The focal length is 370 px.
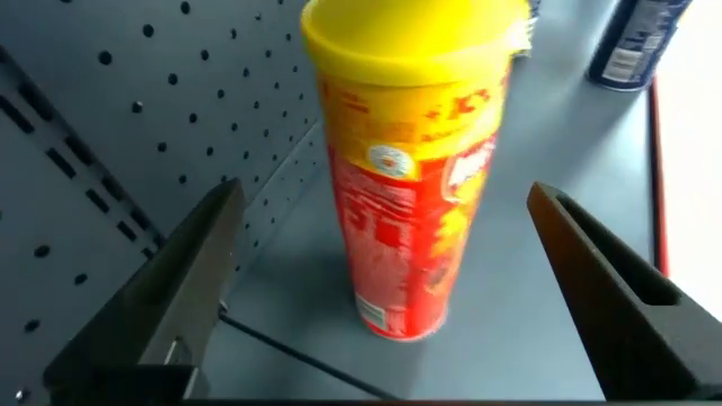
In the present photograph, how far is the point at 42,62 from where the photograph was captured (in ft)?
0.49

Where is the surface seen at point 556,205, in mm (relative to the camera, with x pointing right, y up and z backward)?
(57, 1, -108)

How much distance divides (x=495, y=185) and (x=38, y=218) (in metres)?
0.32

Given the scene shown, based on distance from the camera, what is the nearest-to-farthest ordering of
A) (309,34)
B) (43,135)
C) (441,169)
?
(309,34), (441,169), (43,135)

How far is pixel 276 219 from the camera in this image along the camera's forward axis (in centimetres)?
32.5

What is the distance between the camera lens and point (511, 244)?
297 mm

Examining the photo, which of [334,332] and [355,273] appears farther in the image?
[334,332]

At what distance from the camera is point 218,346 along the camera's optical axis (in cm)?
26.7

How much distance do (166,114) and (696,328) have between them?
23.2cm

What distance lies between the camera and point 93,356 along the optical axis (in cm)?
6.6

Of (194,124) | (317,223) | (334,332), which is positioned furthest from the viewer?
(317,223)

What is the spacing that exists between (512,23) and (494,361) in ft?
0.68

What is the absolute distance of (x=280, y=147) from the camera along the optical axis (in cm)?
31.1

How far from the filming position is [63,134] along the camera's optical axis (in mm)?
164

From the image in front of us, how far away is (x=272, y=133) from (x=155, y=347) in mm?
245

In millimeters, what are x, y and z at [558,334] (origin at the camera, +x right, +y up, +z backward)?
(133, -83, -249)

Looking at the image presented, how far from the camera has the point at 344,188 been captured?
159mm

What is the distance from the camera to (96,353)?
6.7 centimetres

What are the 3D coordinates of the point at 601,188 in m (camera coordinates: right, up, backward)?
(0.209, 0.019, -0.322)

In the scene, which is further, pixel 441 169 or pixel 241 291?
pixel 241 291

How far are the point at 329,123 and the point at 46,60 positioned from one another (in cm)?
12.0

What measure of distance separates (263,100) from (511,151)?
23.8 cm

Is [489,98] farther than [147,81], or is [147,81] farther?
[147,81]
